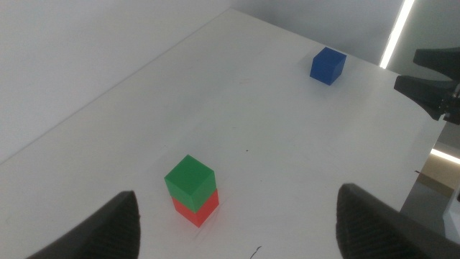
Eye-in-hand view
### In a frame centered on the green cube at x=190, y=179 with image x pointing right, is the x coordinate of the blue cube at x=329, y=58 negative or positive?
positive

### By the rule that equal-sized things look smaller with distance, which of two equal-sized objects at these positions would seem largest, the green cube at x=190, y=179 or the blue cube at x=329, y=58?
the green cube

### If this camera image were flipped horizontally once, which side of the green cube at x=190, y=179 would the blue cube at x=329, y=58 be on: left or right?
left

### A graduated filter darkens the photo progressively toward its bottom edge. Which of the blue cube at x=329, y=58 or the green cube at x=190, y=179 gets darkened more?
the green cube

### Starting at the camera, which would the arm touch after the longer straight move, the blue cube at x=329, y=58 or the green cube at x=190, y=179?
the blue cube

